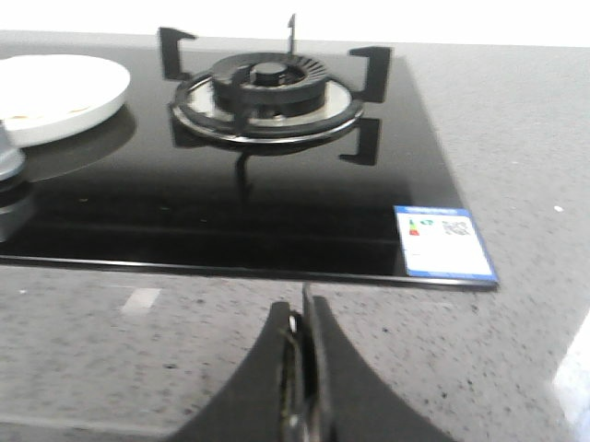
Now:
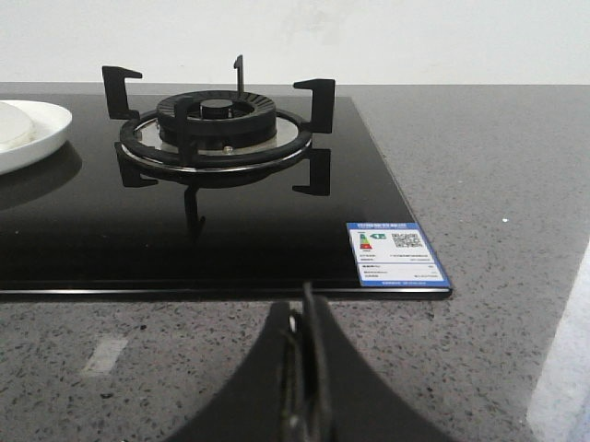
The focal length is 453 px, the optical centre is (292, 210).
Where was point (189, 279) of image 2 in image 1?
[242, 256]
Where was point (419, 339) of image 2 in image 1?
[463, 331]
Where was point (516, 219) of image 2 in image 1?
[570, 208]
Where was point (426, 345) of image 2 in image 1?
[469, 338]
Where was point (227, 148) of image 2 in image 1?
[278, 118]
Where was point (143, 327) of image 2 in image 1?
[199, 301]
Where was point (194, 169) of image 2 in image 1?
[246, 139]
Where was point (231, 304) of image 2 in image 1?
[281, 283]
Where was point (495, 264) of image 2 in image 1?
[544, 257]
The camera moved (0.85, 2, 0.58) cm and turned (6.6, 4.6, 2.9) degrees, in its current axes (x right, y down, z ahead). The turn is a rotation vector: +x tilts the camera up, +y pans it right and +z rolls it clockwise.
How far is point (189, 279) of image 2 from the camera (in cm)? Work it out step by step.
In image 1: (242, 256)
Lens distortion: small
Without the rotation = (242, 256) rotated by (-6.6, -4.6, -2.9) degrees = (207, 314)
Disparity in y = 314 - 279 = 35 px
Pixels from centre = 314 - 210 = 104 px
Depth = (focal length * move down - pixels from centre * move ahead) / disparity = (453 * 2 - 104 * 0.58) / 35 = (906 - 60.32) / 35 = 845.68 / 35 = 24.2 cm
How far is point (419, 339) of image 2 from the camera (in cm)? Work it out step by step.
In image 1: (463, 331)
Lens distortion: small
Without the rotation = (463, 331) rotated by (-6.6, -4.6, -2.9) degrees = (435, 377)
Disparity in y = 377 - 339 = 38 px
Pixels from centre = 377 - 210 = 167 px
Depth = (focal length * move down - pixels from centre * move ahead) / disparity = (453 * 2 - 167 * 0.58) / 38 = (906 - 96.86) / 38 = 809.14 / 38 = 21.3 cm
